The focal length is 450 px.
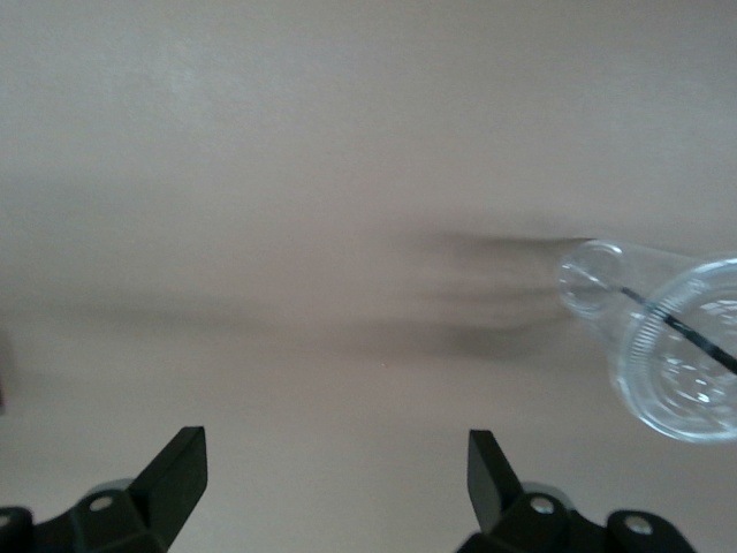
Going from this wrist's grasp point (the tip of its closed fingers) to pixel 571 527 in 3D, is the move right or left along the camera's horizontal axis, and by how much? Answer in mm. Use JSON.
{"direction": "right", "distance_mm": 56}

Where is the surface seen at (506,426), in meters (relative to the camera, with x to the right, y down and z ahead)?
(0.119, 0.132, 0.393)

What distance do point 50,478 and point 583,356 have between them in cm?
50.2

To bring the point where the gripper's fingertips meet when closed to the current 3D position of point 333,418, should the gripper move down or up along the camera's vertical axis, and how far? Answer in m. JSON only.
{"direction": "down", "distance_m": 0.065}

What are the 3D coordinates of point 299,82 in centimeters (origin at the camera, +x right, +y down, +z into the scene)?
(-5.1, -14.0, 31.7)

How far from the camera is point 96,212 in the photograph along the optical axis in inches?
13.66

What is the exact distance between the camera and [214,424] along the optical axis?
1.308 ft

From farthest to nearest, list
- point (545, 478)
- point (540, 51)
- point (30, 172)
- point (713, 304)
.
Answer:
point (545, 478) > point (30, 172) > point (540, 51) > point (713, 304)

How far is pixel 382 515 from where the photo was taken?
0.423 m

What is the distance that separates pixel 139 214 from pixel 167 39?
12.9 cm

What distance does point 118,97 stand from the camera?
32.3 centimetres

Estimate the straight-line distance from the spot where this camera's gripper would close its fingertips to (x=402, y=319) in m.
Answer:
0.207

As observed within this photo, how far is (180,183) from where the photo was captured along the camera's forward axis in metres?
0.339

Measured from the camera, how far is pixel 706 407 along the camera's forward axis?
0.226 m

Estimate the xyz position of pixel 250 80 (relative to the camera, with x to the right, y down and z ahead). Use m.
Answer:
(-0.087, -0.142, 0.318)

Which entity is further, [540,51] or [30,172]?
[30,172]

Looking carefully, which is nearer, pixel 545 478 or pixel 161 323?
pixel 161 323

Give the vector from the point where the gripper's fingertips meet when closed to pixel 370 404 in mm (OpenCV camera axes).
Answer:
(10, 51, 226)

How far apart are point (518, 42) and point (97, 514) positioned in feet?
1.124

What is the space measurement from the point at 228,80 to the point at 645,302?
0.984 feet

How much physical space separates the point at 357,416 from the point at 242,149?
0.242 meters

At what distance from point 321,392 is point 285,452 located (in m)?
0.072

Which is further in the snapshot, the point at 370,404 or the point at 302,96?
the point at 370,404

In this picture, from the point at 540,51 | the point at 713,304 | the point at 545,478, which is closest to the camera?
the point at 713,304

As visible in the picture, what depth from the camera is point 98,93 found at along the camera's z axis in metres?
0.322

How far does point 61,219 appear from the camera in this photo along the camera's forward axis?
0.349 m

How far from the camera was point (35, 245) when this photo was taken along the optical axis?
0.356 m
